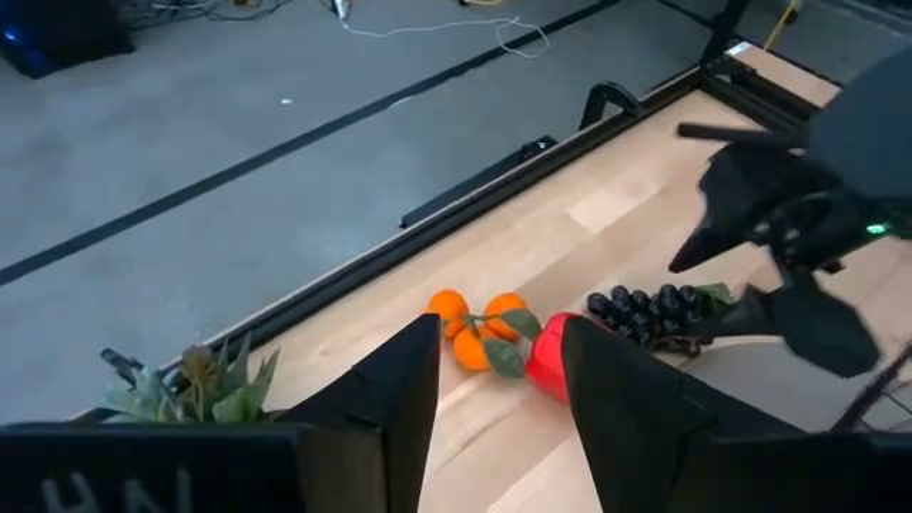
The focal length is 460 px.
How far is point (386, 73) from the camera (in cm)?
222.2
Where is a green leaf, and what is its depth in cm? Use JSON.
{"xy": [520, 319], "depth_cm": 43.2}
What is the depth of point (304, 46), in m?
2.349
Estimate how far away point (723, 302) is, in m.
0.434
